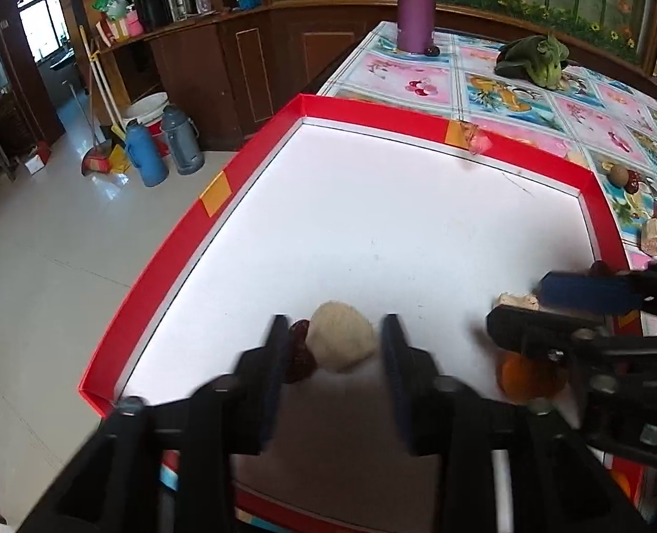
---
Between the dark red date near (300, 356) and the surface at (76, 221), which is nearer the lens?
The dark red date near (300, 356)
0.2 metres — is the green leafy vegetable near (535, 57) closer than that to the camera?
Nope
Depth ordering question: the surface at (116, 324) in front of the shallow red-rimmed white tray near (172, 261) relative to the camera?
Yep
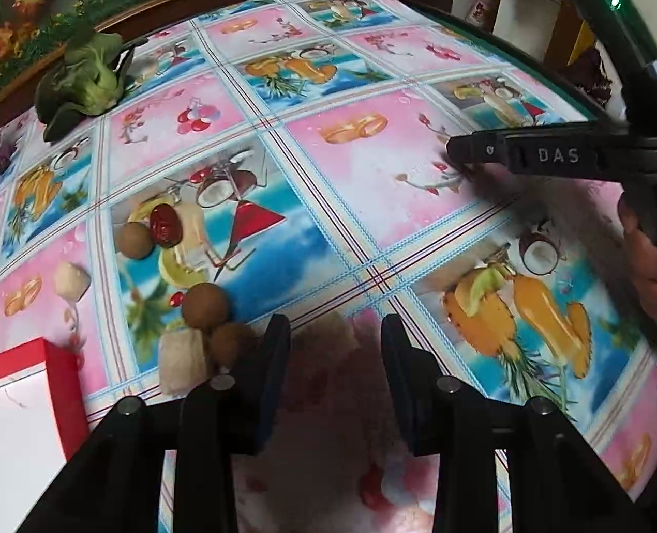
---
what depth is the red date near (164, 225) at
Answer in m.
~0.161 metres
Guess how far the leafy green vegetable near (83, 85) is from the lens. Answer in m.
~0.212 metres
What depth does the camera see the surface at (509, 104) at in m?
~0.242 metres
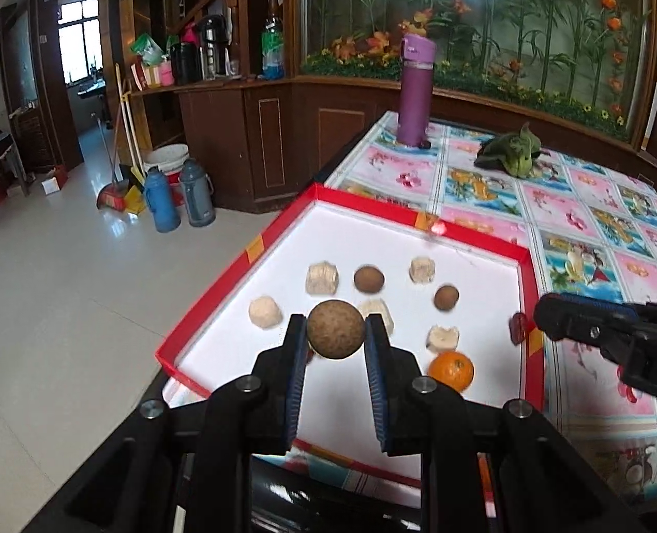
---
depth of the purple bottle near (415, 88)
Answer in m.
~0.498 metres
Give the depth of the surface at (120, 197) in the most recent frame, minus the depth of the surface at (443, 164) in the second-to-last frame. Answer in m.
1.542 metres
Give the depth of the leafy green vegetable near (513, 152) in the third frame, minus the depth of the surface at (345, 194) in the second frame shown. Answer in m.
0.274 metres
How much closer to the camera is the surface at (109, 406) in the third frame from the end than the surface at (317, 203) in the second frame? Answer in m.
0.073 metres
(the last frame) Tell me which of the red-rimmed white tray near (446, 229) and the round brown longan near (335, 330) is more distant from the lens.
The red-rimmed white tray
